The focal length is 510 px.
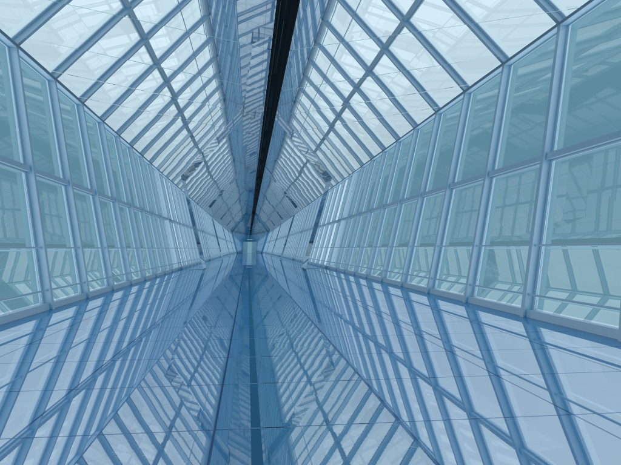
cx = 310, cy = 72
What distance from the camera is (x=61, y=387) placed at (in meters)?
3.56

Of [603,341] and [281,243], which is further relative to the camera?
[281,243]

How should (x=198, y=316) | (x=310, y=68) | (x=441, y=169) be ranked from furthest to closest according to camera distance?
(x=441, y=169) → (x=310, y=68) → (x=198, y=316)

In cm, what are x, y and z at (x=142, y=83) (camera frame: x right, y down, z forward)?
(-336, 22, 1029)

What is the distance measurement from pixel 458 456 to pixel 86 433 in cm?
187

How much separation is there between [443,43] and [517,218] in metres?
28.9

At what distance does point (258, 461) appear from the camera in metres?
2.31

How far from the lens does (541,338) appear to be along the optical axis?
5359mm

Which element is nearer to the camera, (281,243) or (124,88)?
(124,88)

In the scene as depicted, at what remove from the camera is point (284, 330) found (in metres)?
5.95

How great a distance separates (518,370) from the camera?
3.99 m

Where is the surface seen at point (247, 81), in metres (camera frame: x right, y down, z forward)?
(-1.09, 0.15, 8.81)

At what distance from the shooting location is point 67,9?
7290mm

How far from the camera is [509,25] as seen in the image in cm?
818

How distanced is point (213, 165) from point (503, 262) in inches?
806

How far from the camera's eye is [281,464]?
7.44 feet

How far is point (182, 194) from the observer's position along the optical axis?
974 inches

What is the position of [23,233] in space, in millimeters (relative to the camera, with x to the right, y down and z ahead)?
(-14197, 7972, 25439)

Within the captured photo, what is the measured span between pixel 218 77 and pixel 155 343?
4588 millimetres

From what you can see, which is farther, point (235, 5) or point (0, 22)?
point (0, 22)

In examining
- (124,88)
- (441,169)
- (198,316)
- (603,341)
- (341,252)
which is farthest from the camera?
(441,169)

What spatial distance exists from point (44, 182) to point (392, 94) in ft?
74.5

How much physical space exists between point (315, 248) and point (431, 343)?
20374 mm
